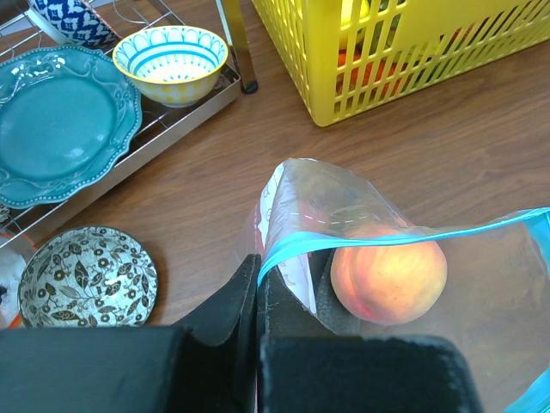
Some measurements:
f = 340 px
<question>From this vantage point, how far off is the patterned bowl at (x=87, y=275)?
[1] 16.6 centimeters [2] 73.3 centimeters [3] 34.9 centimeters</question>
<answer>3</answer>
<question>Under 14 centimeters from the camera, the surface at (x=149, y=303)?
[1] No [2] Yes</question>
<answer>1</answer>
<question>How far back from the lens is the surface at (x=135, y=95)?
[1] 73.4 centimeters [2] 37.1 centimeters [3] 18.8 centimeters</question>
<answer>2</answer>
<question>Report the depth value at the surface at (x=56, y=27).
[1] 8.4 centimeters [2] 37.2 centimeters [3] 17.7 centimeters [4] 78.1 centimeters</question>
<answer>2</answer>
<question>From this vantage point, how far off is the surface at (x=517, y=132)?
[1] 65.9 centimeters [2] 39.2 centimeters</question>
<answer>2</answer>
